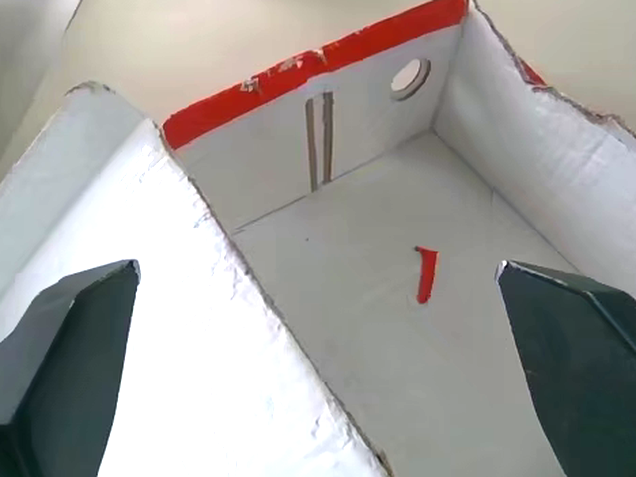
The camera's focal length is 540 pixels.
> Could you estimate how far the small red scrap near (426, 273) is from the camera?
24.2 centimeters
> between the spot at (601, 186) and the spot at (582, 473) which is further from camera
the spot at (601, 186)
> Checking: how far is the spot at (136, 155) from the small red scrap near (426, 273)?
13.5 centimeters
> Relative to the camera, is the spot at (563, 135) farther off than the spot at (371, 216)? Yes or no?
no
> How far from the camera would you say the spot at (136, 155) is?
17.1 centimeters
